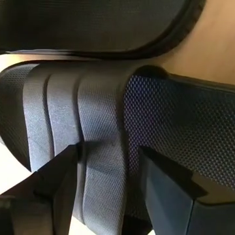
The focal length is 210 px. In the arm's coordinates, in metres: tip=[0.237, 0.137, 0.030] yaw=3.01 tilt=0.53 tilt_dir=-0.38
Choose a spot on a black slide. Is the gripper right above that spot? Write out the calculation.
Black slide: pixel (77, 130)
Spot straight below the gripper: (111, 156)
Error right in the image ≈ -0.021 m
Error up in the image ≈ 0.011 m
Image right, in the arm's axes = (cos(yaw), sin(yaw)) = (cos(3.01), sin(3.01)) = (-0.991, 0.131)
Image up, in the arm's axes = (-sin(yaw), cos(yaw)) = (-0.131, -0.991)
Move = error right × image right + error up × image up = -0.021 × (-0.991, 0.131) + 0.011 × (-0.131, -0.991) = (0.019, -0.014) m
Target = tip + move = (0.237, 0.137) + (0.019, -0.014) = (0.256, 0.123) m
Length of the move = √(0.019² + (-0.014)²) = 0.024 m
Lined up (within 0.02 m)? 0.024 ≥ 0.02, so no
